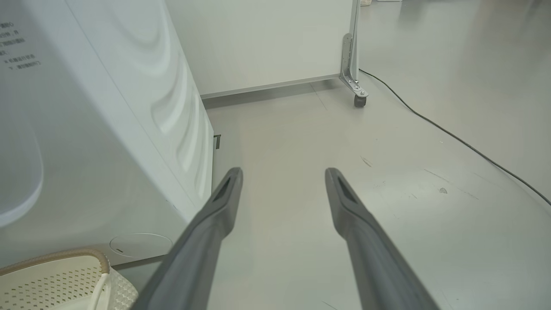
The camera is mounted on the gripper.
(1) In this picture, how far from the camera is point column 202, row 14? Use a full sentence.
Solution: Measured from the camera, point column 202, row 14 is 65.4 cm away.
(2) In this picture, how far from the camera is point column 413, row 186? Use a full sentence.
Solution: Measured from the camera, point column 413, row 186 is 53.1 cm away.
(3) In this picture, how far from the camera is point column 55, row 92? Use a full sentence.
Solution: Measured from the camera, point column 55, row 92 is 19.0 cm away.
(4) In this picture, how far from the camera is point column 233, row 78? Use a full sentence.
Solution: Measured from the camera, point column 233, row 78 is 81.2 cm away.
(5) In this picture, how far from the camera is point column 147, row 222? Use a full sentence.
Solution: Measured from the camera, point column 147, row 222 is 34.9 cm away.
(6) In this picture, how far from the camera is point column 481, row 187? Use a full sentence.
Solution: Measured from the camera, point column 481, row 187 is 50.3 cm away.
